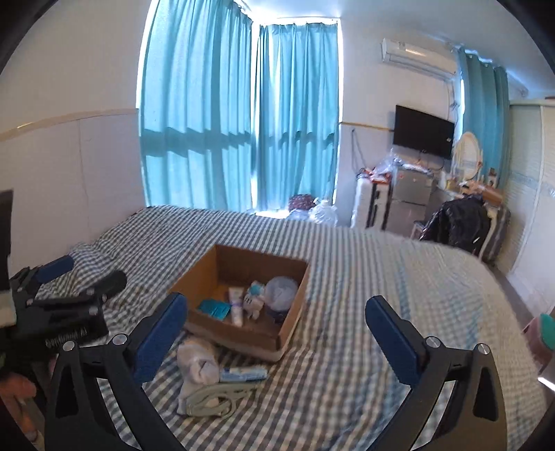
Looking at this photo, what's the depth of point (391, 246) (mm)? Leave out the unit.
610

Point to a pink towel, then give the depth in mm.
No pink towel visible.

The box @ (293, 314) — depth (mm)? Leave out the unit.
335

Point (346, 243) vs point (393, 324): is the first one nearer the camera?
No.

